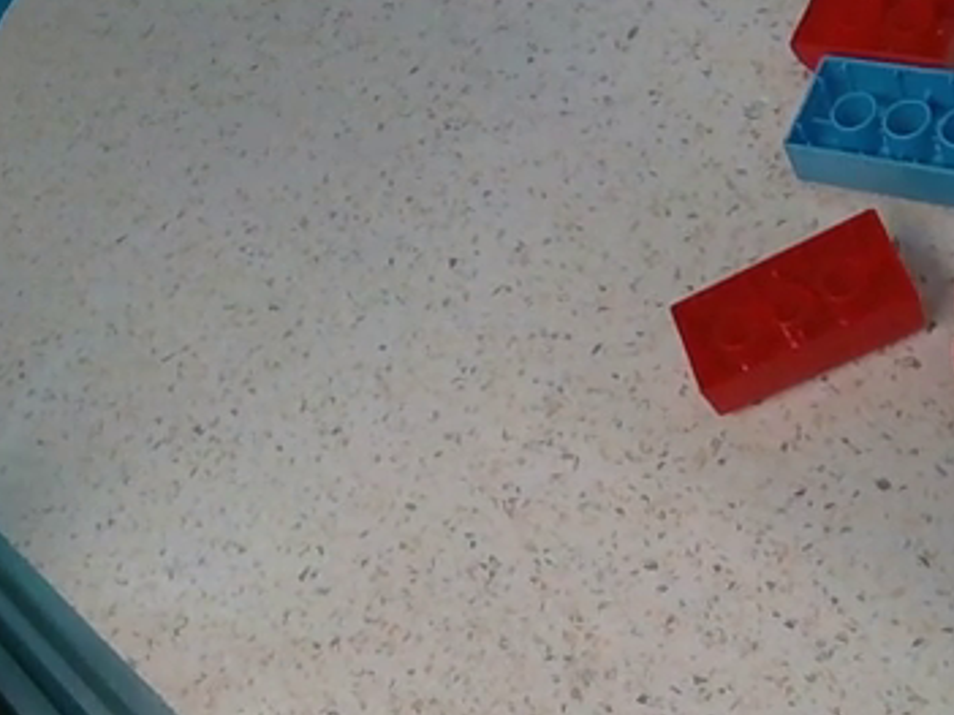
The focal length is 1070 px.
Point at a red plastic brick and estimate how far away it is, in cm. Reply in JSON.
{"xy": [835, 297], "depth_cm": 29.5}
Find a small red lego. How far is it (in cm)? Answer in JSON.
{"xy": [901, 12], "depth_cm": 31.3}
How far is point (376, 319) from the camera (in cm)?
39.7
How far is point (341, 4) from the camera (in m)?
0.46
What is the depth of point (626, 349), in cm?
34.5
